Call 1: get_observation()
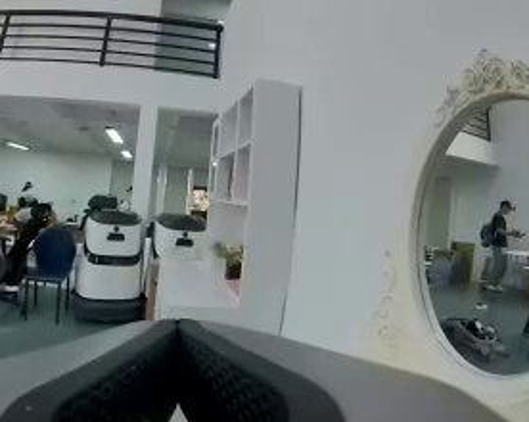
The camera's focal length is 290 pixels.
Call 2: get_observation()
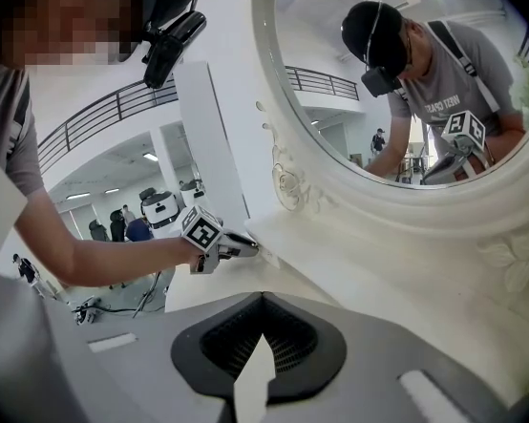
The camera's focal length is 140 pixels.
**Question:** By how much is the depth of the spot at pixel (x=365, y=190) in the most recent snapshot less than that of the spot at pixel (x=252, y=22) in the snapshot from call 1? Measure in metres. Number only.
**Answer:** 2.21

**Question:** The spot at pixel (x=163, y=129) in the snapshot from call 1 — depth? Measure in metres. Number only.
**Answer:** 4.32

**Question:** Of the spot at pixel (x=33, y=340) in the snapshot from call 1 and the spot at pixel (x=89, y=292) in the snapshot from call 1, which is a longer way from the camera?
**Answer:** spot at pixel (x=89, y=292) in the snapshot from call 1

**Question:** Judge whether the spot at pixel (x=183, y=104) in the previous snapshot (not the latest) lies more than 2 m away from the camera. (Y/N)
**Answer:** Y

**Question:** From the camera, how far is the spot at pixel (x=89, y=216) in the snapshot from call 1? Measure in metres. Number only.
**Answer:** 2.45

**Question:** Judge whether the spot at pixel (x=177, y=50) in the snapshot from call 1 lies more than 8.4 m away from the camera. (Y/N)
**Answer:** N

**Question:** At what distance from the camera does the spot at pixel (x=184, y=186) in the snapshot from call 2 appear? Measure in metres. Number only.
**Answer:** 2.24

